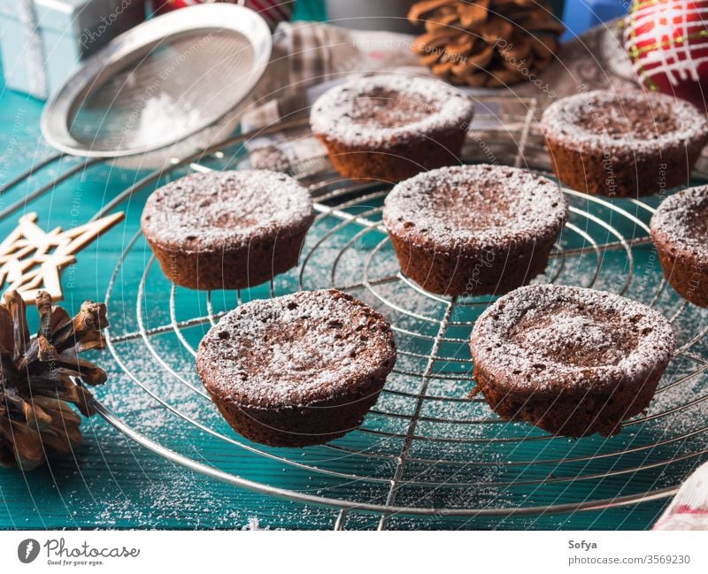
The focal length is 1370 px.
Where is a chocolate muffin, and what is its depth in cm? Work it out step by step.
Location: (569, 357)
Edge pixels: (472, 355), (668, 361)
Size in the image = √((668 − 472)² + (361 − 355)²) = 196 px
Real size ≈ 6.8 cm
Depth = focal length × real size / size in the image = 1370 × 6.8 / 196 = 47.5 cm
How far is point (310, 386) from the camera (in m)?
0.46
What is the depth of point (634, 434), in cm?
49.6
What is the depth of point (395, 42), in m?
0.68
